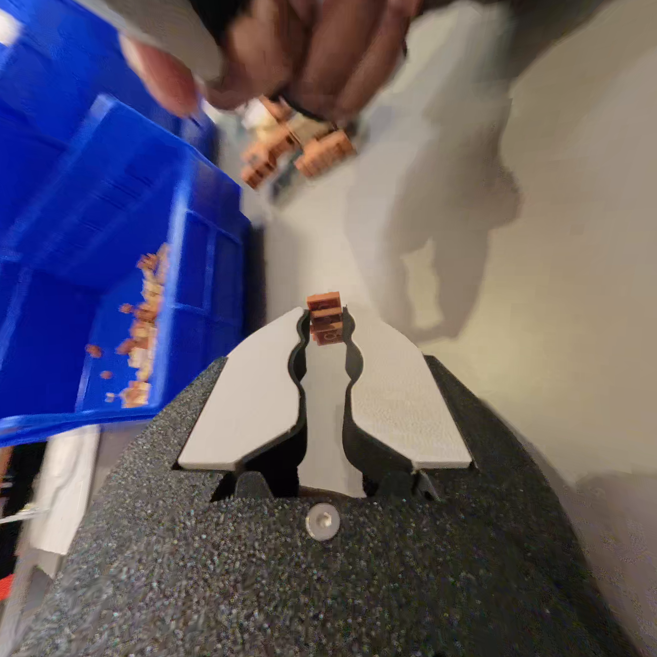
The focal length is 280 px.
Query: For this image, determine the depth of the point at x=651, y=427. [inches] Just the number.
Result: 4.1
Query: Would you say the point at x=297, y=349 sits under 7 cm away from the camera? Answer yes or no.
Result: no
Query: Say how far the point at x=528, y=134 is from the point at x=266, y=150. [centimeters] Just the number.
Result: 19.0
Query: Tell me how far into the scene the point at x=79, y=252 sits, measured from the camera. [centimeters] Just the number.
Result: 31.4
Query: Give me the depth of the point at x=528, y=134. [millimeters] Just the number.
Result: 156
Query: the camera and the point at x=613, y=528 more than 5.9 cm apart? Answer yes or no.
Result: yes
